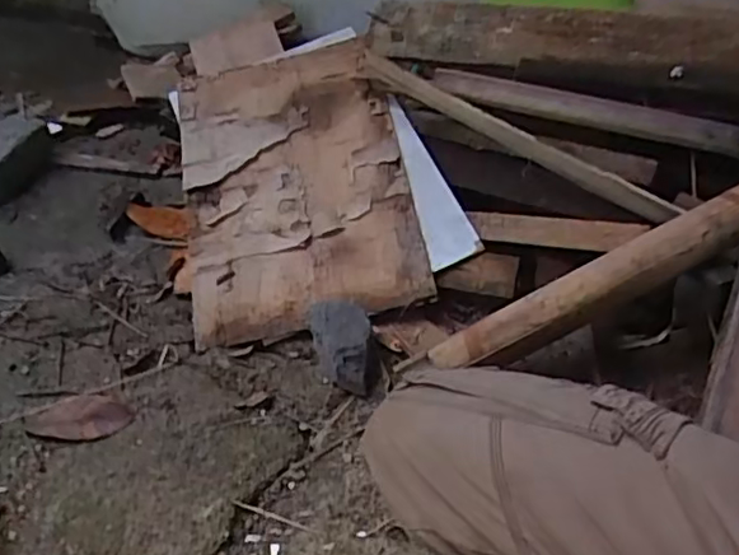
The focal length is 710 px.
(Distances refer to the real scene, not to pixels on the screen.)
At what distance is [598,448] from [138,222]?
32.89 inches

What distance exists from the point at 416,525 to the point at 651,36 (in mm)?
813

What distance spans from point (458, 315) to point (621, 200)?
270mm

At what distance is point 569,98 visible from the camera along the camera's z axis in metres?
1.00

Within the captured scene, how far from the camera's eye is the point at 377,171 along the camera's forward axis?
1059 millimetres

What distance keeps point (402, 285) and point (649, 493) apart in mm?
545

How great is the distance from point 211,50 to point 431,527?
106.5 cm

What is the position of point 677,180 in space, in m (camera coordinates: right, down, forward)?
(0.416, -0.131, 0.952)

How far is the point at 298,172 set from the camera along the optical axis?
1.08 m

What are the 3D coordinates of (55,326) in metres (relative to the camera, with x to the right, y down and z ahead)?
(-0.428, 0.067, 0.985)

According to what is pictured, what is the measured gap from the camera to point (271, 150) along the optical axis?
110.0 centimetres

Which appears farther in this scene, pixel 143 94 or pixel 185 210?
pixel 143 94

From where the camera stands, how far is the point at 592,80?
3.326 feet

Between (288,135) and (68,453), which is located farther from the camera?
(288,135)

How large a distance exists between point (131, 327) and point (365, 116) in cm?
46.8

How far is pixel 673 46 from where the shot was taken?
101.3cm

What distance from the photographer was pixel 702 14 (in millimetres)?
1008

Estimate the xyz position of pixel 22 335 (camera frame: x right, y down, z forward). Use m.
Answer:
(-0.467, 0.078, 0.973)

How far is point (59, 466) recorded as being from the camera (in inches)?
32.61

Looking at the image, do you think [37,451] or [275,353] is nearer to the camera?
[37,451]

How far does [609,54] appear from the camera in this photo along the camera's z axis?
104.0cm

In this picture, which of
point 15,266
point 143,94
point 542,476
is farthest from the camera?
point 143,94

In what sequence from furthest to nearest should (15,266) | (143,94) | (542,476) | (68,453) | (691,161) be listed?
1. (143,94)
2. (15,266)
3. (691,161)
4. (68,453)
5. (542,476)
